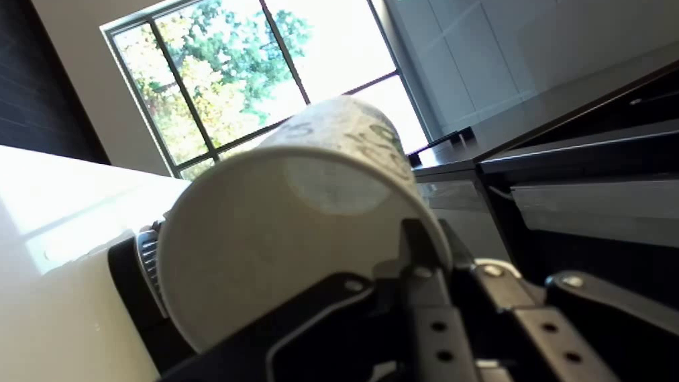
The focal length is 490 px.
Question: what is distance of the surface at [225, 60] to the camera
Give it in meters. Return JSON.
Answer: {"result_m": 4.33}

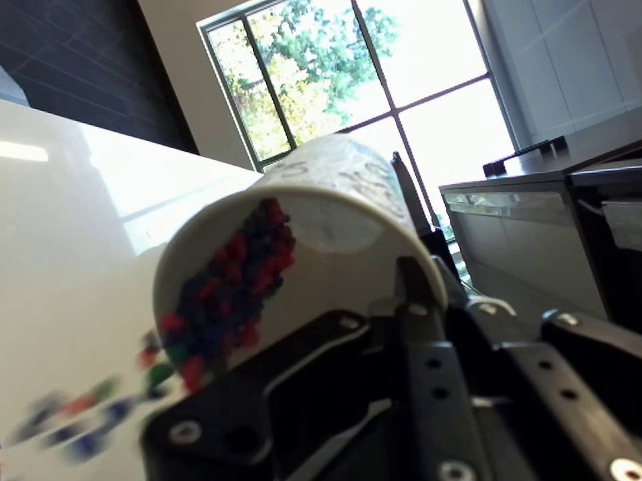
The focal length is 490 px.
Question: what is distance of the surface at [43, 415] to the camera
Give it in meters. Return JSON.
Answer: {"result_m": 0.30}

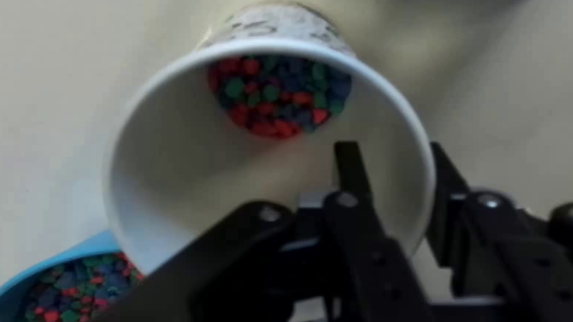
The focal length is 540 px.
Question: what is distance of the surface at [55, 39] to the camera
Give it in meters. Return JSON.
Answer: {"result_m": 0.24}

